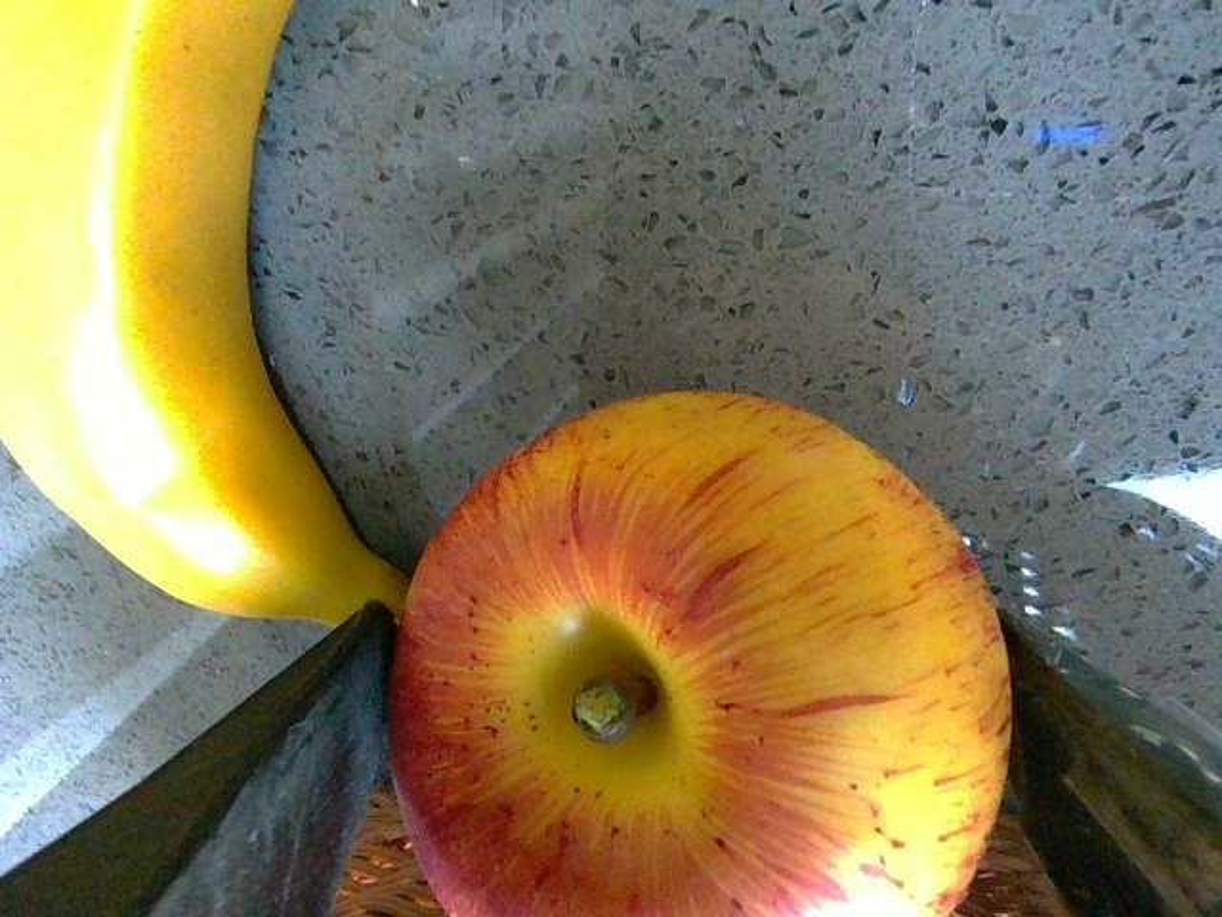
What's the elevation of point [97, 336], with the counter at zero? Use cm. ~3.5 cm
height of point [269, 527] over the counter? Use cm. ~2.3 cm
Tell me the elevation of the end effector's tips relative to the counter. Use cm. ~3.5 cm
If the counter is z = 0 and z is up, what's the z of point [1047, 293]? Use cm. ~0.0 cm
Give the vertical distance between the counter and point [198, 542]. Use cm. ~3.1 cm
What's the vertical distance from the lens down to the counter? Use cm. ~11.2 cm
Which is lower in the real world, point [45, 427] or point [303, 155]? Point [303, 155]
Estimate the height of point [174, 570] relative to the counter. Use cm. ~3.3 cm
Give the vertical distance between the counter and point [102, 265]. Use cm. ~3.5 cm
